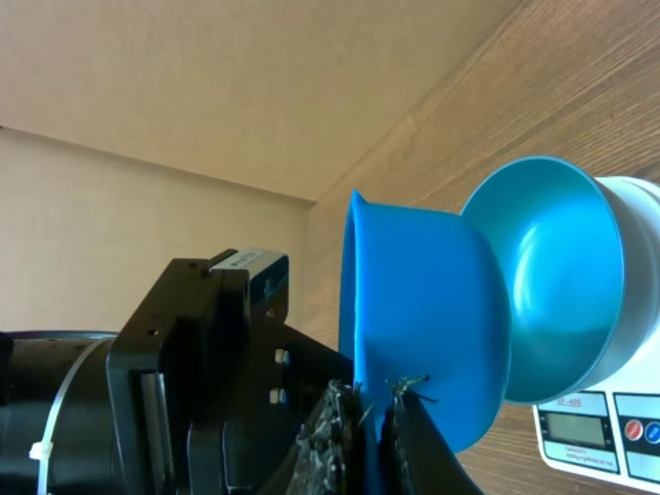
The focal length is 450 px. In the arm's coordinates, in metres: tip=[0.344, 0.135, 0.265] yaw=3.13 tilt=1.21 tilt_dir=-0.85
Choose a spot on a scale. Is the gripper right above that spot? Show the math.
Scale: pixel (649, 432)
Spot straight below the gripper: right of the picture
Offset right in the picture ≈ -0.099 m
Offset up in the picture ≈ -0.015 m
Picture right, in the arm's axes = (cos(yaw), sin(yaw)) = (cos(3.13), sin(3.13)) = (-1.000, 0.012)
Picture up, in the arm's axes = (-sin(yaw), cos(yaw)) = (-0.012, -1.000)
Move = offset right × picture right + offset up × picture up = -0.099 × (-1.000, 0.012) + (-0.015) × (-0.012, -1.000) = (0.099, 0.014) m
Target = tip + move = (0.344, 0.135) + (0.099, 0.014) = (0.443, 0.149) m
Length of the move = √(0.099² + 0.014²) = 0.100 m
Lined up (within 0.02 m)? 0.100 ≥ 0.02, so no
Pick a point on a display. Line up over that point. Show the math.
Display: pixel (572, 428)
Spot straight below the gripper: right of the picture
Offset right in the picture ≈ -0.161 m
Offset up in the picture ≈ -0.015 m
Picture right, in the arm's axes = (cos(yaw), sin(yaw)) = (cos(3.13), sin(3.13)) = (-1.000, 0.012)
Picture up, in the arm's axes = (-sin(yaw), cos(yaw)) = (-0.012, -1.000)
Move = offset right × picture right + offset up × picture up = -0.161 × (-1.000, 0.012) + (-0.015) × (-0.012, -1.000) = (0.161, 0.013) m
Target = tip + move = (0.344, 0.135) + (0.161, 0.013) = (0.505, 0.148) m
Length of the move = √(0.161² + 0.013²) = 0.162 m
Lined up to begin with (within 0.02 m)? 0.162 ≥ 0.02, so no
